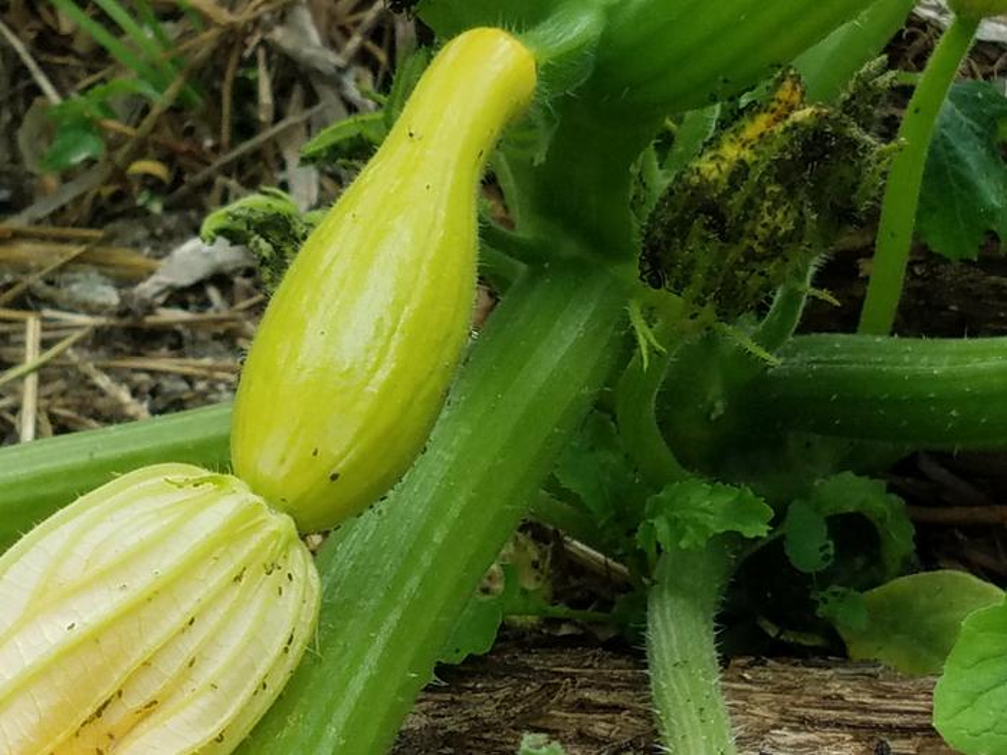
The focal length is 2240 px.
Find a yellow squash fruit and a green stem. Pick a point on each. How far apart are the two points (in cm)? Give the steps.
Yellow squash fruit: at (379, 296), depth: about 44.6 cm
Green stem: at (911, 177), depth: about 59.4 cm
Gap in the image plane: about 13.8 cm
Depth gap = 59.4 - 44.6 = 14.8 cm
Distance = sqrt(gap in the image plane^2 + depth gap^2) = sqrt(13.8^2 + 14.8^2) = 20.2 cm
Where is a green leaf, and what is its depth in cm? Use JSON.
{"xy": [917, 619], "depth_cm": 60.1}
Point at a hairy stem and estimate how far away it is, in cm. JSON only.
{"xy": [449, 515], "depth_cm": 50.6}
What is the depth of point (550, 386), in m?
0.53
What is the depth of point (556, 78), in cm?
49.4
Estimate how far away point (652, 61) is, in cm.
50.8
